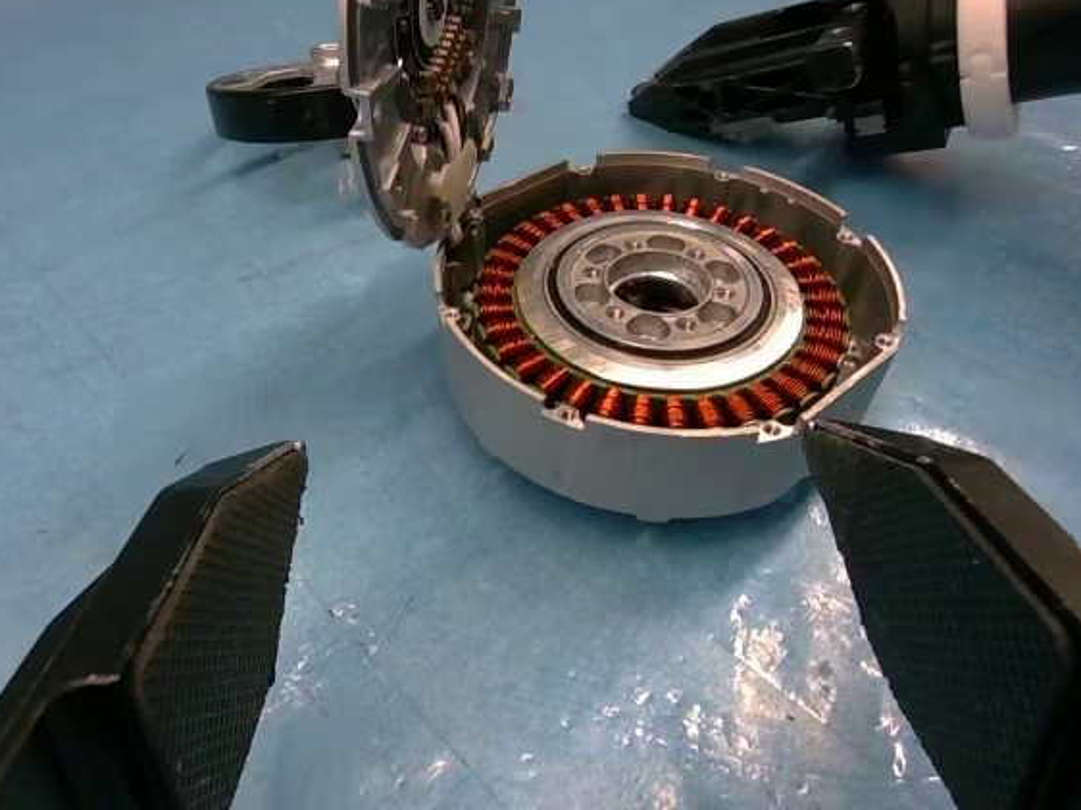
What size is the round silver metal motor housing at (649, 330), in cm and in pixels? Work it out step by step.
True span ≈ 8.6 cm
Edges: (437, 272), (874, 393)
Span in the image = √((874 - 437)² + (393 - 272)²) = 453 px
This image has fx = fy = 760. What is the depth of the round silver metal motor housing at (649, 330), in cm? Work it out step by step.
Distance = focal length · true span / span in the image = 760 · 8.6 / 453 = 14.4 cm
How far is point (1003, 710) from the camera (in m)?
0.066
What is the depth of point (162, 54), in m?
0.308
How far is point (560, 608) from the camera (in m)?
0.131
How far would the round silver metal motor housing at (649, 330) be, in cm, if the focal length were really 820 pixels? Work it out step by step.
Distance = focal length · true span / span in the image = 820 · 8.6 / 453 = 15.6 cm
